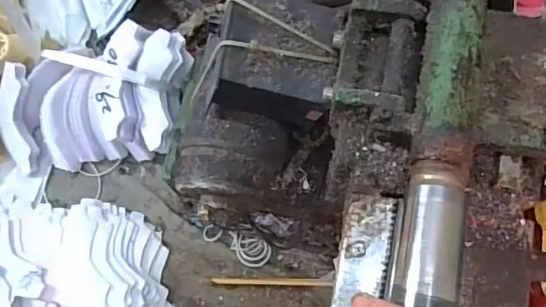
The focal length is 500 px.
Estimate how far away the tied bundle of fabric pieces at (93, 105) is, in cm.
53.7
